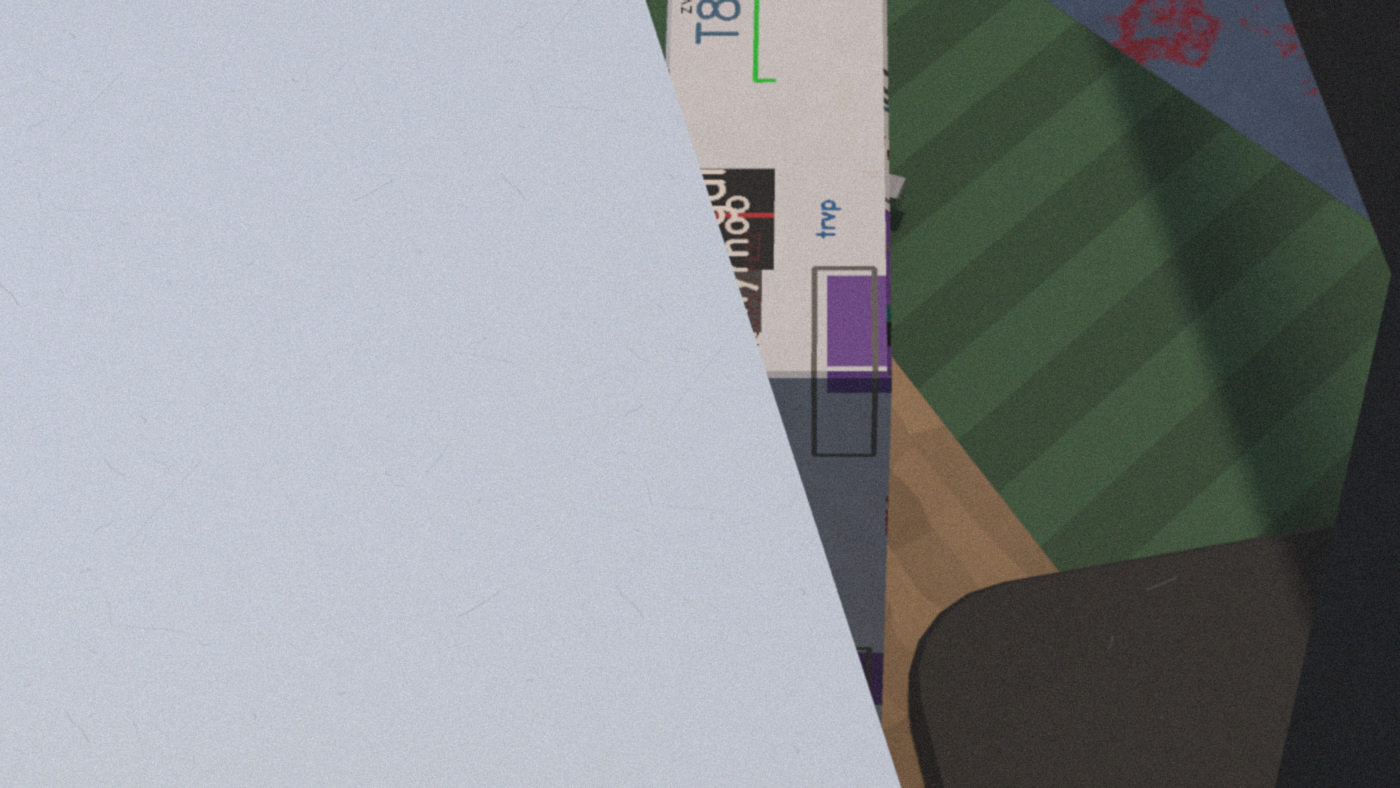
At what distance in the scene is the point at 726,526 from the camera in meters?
0.33

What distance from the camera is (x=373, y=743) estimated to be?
320mm

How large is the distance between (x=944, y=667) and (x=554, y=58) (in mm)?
331

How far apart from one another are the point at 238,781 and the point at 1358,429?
9.84 inches

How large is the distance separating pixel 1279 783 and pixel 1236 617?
0.08 metres

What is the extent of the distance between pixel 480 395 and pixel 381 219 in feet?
0.09

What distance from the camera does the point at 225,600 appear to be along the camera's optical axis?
12.99 inches

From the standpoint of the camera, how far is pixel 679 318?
0.35m

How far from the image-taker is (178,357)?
0.35m

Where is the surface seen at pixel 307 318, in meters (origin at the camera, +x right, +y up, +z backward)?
(-0.041, 0.008, -0.350)

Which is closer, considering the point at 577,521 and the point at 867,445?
the point at 577,521

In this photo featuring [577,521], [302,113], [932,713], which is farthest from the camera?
[932,713]

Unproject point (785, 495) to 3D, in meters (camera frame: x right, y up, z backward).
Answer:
(0.009, -0.010, -0.335)

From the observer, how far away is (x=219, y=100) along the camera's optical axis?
368 millimetres

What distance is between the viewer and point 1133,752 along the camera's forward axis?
668 mm

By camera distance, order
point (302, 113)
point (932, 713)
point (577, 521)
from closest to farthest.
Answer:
point (577, 521) → point (302, 113) → point (932, 713)

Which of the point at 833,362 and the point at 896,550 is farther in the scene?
the point at 896,550

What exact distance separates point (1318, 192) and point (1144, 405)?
74mm

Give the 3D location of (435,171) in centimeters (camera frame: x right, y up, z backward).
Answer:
(-2.9, 2.4, -36.2)

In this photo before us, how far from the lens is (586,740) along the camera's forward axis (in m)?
0.32

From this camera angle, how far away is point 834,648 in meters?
0.33

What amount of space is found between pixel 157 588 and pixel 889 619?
38.2cm
